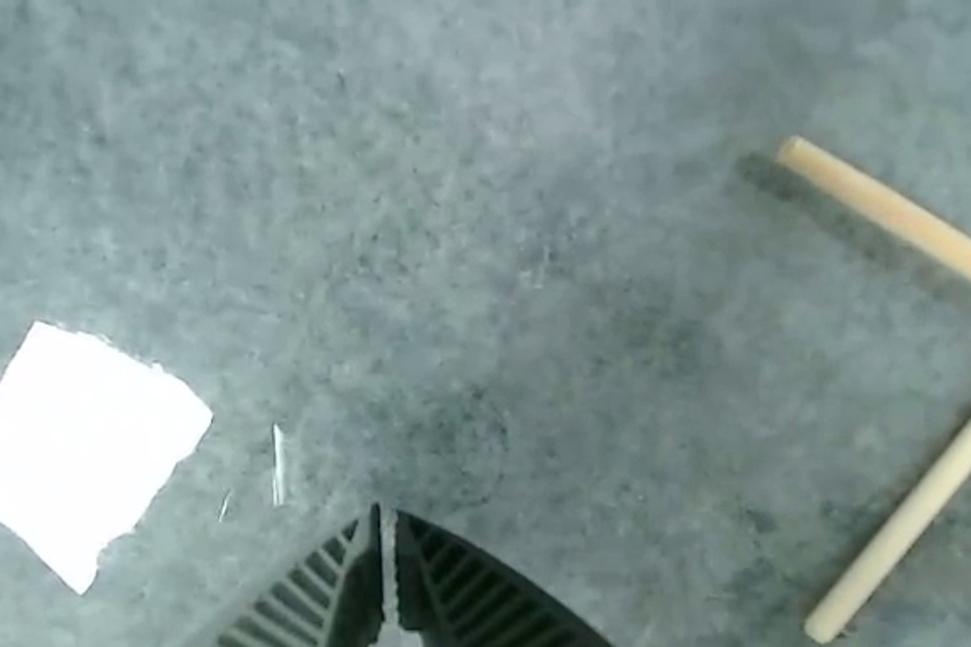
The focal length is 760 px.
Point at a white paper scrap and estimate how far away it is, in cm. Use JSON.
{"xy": [68, 448], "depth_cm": 13.5}
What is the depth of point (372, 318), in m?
0.136
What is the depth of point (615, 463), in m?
0.146
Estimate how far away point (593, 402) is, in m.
0.143
